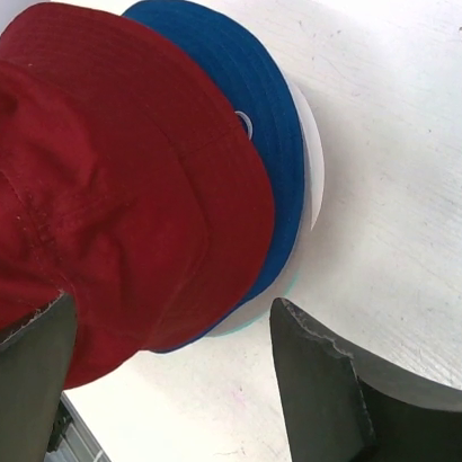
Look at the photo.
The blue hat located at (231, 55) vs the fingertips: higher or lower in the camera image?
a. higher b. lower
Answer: a. higher
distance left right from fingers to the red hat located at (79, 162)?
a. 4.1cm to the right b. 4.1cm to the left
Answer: b. 4.1cm to the left
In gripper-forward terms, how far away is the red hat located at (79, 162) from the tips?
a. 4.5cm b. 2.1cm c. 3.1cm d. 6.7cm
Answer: d. 6.7cm
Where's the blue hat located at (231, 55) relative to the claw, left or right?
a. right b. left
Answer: a. right
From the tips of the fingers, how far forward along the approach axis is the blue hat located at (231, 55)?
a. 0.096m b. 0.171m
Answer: b. 0.171m
